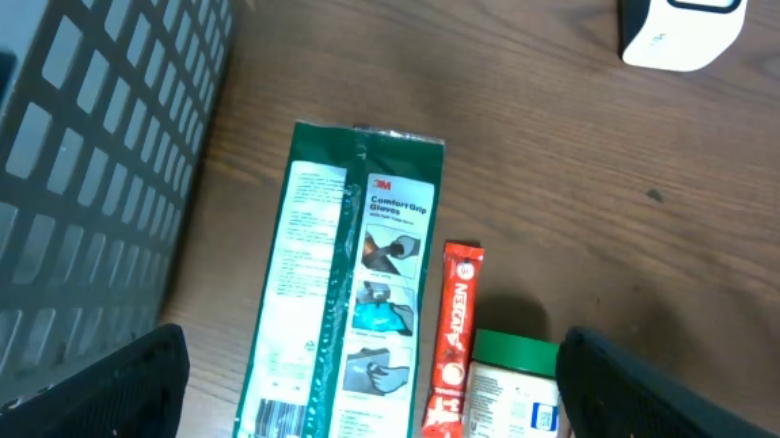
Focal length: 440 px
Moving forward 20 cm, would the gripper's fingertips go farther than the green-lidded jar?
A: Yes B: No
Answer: A
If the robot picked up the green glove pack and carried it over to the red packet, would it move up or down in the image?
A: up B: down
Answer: A
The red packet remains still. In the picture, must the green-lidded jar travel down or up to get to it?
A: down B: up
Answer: B
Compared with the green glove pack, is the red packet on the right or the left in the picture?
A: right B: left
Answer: A
